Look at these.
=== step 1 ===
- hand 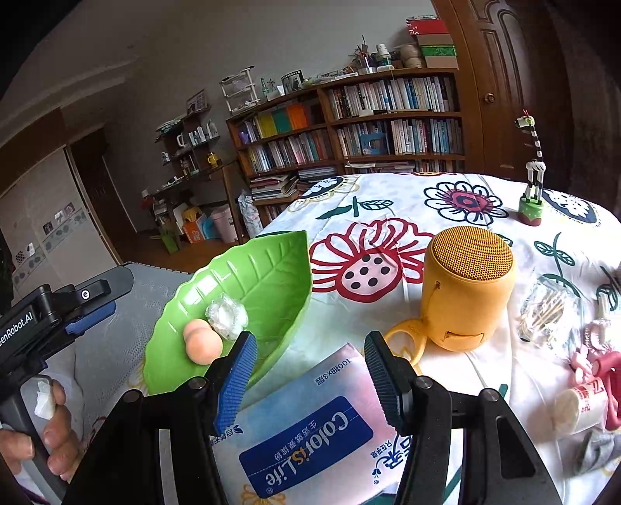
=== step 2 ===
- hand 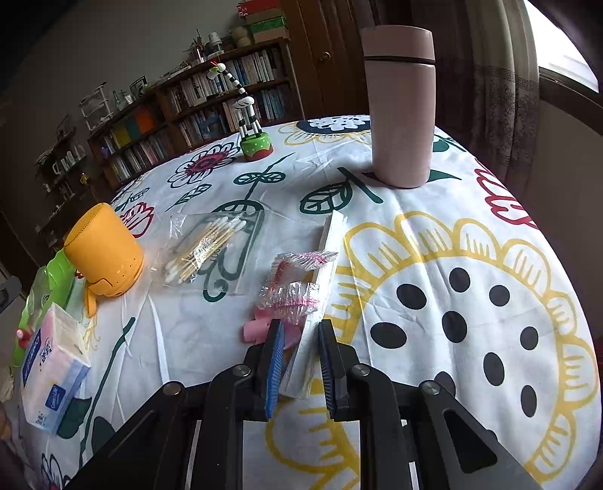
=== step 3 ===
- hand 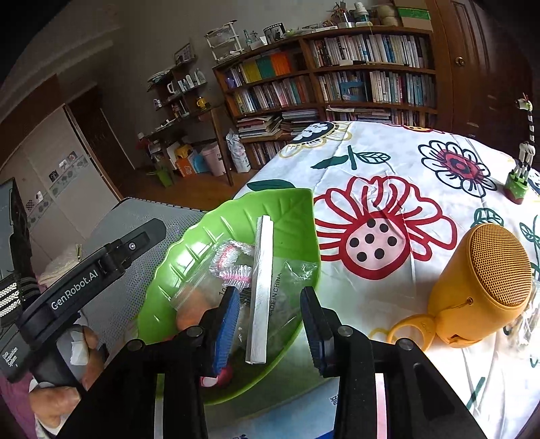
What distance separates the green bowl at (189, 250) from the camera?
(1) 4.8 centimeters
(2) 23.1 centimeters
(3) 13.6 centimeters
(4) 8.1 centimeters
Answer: 2
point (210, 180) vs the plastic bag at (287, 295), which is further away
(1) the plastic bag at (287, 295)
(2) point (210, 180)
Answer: 2
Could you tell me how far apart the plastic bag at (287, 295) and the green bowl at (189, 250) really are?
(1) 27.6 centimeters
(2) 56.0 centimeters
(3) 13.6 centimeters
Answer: 3
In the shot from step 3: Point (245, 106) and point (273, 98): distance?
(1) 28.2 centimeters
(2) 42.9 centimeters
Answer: 1
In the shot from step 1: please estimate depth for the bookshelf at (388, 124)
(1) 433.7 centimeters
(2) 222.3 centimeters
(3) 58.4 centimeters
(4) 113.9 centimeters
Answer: 4
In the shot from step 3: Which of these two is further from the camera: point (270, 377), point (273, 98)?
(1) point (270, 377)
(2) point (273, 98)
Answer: 2
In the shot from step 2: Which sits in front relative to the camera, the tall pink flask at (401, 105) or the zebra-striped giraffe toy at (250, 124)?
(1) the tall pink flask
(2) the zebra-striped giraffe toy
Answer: 1
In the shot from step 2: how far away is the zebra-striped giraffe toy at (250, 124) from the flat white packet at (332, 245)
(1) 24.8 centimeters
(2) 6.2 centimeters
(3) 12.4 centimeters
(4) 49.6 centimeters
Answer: 1
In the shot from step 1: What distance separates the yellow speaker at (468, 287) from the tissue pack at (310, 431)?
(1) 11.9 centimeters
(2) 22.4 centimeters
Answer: 1
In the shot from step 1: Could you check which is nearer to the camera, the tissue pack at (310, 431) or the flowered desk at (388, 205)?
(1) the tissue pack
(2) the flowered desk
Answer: 1
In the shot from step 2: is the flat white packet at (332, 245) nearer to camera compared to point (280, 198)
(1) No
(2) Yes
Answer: 2
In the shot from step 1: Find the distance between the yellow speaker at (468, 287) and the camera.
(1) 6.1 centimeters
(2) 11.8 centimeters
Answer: 2
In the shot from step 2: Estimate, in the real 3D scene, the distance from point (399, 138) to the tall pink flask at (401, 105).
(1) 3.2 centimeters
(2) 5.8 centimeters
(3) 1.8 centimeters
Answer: 1
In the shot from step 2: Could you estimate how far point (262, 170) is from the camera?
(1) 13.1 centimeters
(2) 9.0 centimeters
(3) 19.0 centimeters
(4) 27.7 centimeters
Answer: 4
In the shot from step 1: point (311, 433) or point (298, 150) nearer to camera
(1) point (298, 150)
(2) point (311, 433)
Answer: 2
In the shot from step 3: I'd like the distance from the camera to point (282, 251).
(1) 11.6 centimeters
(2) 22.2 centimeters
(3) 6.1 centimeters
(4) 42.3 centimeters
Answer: 2
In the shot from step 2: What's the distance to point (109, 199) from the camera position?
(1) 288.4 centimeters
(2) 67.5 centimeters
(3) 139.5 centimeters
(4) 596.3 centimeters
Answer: 3
